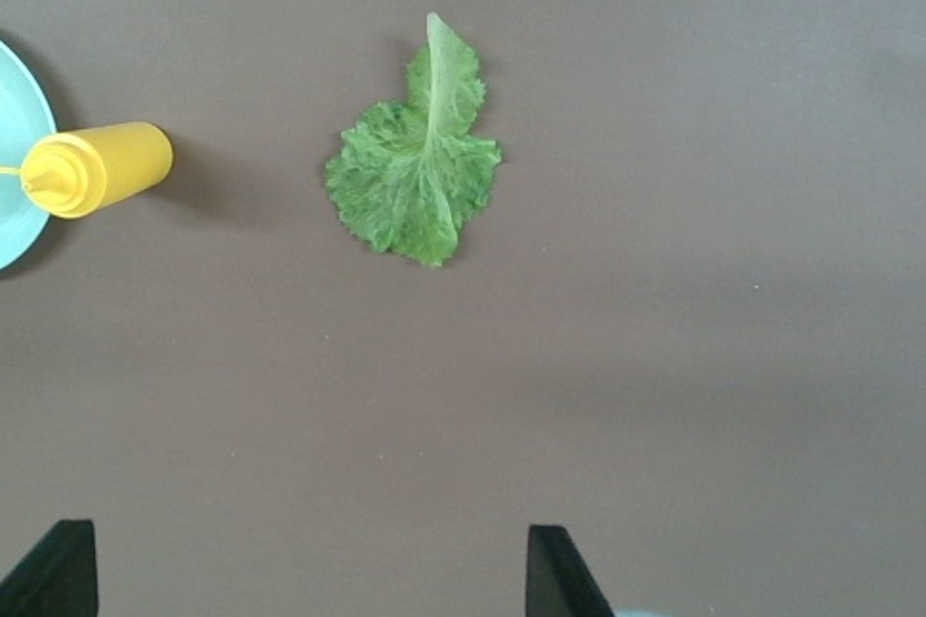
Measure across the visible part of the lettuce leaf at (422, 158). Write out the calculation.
Physical size: about 14.3 cm
Edge pixels: (362, 240), (481, 80)
Apparent size = sqrt((481 - 362)^2 + (240 - 80)^2) = 199 px
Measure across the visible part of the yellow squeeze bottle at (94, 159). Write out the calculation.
Physical size: about 4.7 cm
Edge pixels: (90, 129), (102, 205)
Apparent size = sqrt((102 - 90)^2 + (205 - 129)^2) = 77 px
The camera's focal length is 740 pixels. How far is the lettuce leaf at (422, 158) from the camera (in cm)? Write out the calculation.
Distance from the camera = focal length * physical size / apparent size = 740 * 14.3 / 199 = 53.2 cm
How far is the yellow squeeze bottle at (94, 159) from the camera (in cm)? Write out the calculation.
Distance from the camera = focal length * physical size / apparent size = 740 * 4.7 / 77 = 45.2 cm
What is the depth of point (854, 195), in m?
0.53
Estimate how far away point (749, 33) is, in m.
0.51
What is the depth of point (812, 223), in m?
0.54
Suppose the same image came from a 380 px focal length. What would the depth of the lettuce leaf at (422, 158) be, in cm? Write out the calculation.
Distance from the camera = focal length * physical size / apparent size = 380 * 14.3 / 199 = 27.3 cm
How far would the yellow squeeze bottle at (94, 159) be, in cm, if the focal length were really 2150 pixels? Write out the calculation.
Distance from the camera = focal length * physical size / apparent size = 2150 * 4.7 / 77 = 131.2 cm
